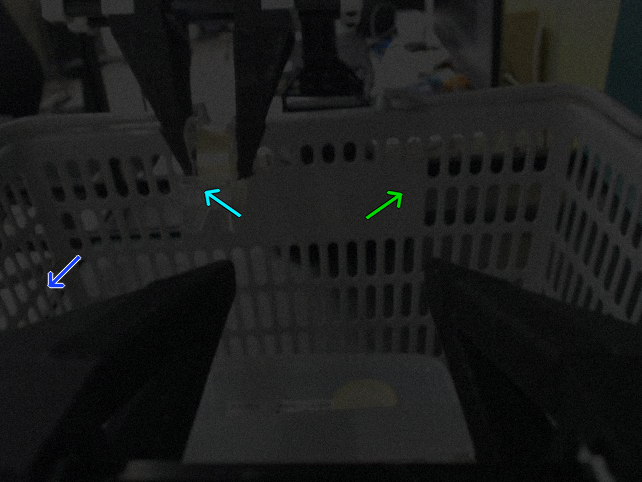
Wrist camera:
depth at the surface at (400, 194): 397 mm
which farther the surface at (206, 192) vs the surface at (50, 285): the surface at (50, 285)
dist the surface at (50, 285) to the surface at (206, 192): 201 mm
